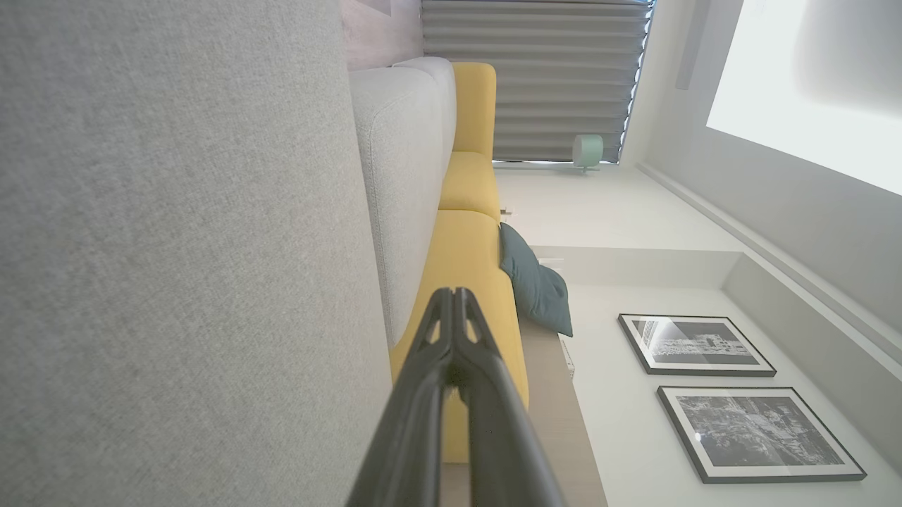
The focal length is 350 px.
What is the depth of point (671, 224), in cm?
236.5
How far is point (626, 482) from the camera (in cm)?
117.8
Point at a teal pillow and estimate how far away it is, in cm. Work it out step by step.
Pixel: (535, 282)
Edges: (516, 231), (554, 332)
Span in the image = sqrt((554 - 516)^2 + (332 - 231)^2) = 108 px
Actual span: about 46.7 cm
Distance from the camera = focal length * actual span / span in the image = 350 * 46.7 / 108 = 151.3 cm
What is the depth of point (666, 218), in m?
2.451
